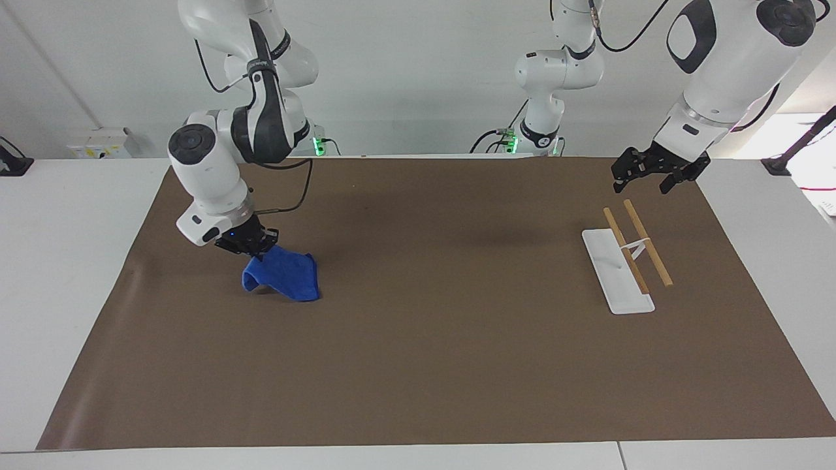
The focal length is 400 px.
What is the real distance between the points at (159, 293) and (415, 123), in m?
1.327
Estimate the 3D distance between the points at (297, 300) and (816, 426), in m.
1.133
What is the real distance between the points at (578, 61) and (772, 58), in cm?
65.8
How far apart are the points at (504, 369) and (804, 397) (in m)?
0.635
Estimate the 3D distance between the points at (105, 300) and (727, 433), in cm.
139.1
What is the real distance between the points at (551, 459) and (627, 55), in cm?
162.1
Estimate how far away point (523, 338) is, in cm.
91.1
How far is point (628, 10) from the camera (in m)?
1.521
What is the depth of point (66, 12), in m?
1.428
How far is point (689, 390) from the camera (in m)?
0.852
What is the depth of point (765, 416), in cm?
82.6
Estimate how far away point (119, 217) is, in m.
1.087
